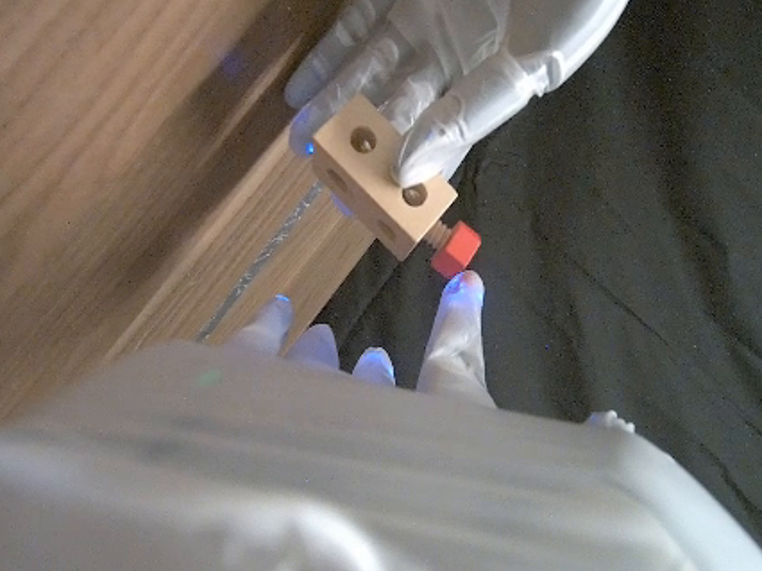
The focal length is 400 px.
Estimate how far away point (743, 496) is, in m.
0.58
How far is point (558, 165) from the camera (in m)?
0.65
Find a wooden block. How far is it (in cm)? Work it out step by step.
Position in the image: (397, 212)
Opposite edges: (328, 123), (430, 229)
Apparent span = sqrt((430 - 328)**2 + (229 - 123)**2) = 147 px
Real span ~ 6.0 cm
Distance = focal length * real span / apparent span = 400 * 6.0 / 147 = 16.3 cm
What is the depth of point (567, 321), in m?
0.61
